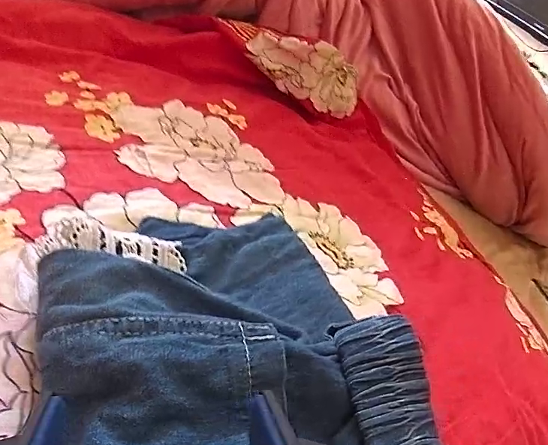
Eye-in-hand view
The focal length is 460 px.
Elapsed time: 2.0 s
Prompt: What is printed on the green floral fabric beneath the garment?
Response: The fabric is red, with pale flowers.

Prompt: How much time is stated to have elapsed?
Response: The stated elapsed time is 2.0 s.

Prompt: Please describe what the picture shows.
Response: A blue garment resembling denim lies in front of two dark gripper tips on red fabric with a pale floral pattern, with bunched salmon-coloured fabric behind it.

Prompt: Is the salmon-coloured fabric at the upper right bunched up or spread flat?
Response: Bunched up

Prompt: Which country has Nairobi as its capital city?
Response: Nairobi is the capital city of Kenya.

Prompt: Estimate the camera's range to the ruched elastic waistband at pixel (394,406). Use a full sentence.
Response: From the viewpoint of this photo, the ruched elastic waistband at pixel (394,406) is 15.5 centimeters away.

